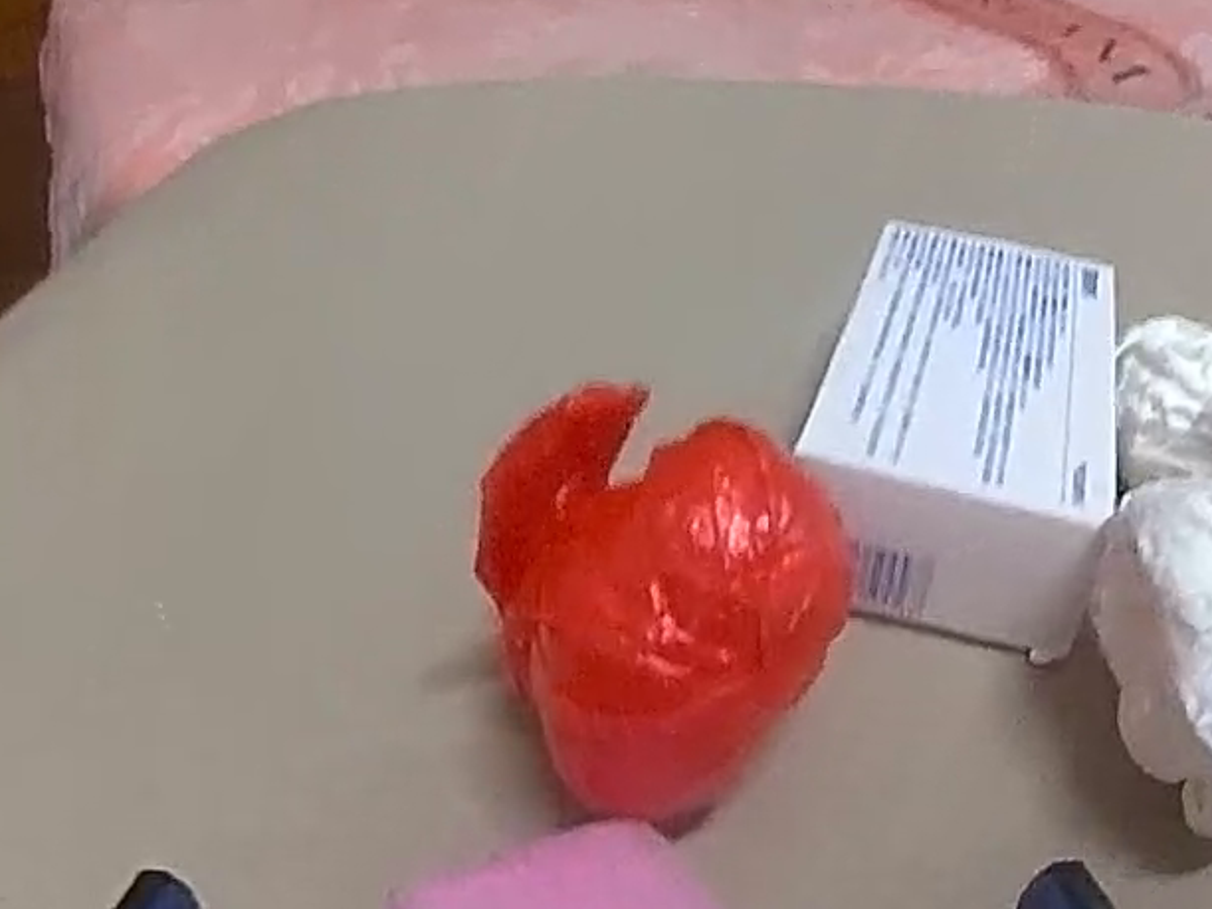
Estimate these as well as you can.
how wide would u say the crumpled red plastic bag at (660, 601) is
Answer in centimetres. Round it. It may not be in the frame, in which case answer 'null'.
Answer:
5
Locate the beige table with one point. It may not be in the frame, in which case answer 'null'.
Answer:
(254, 313)
